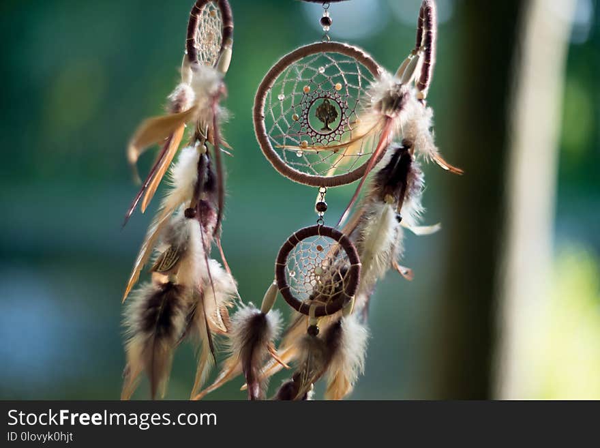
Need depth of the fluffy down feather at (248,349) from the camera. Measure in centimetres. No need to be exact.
60 centimetres

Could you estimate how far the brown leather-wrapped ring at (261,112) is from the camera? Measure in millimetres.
611 millimetres

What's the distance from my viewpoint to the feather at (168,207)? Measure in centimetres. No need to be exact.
61 centimetres

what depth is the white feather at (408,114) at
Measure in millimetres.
579 millimetres

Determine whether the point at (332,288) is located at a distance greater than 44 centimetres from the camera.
yes

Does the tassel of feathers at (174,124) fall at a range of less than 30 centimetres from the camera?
no

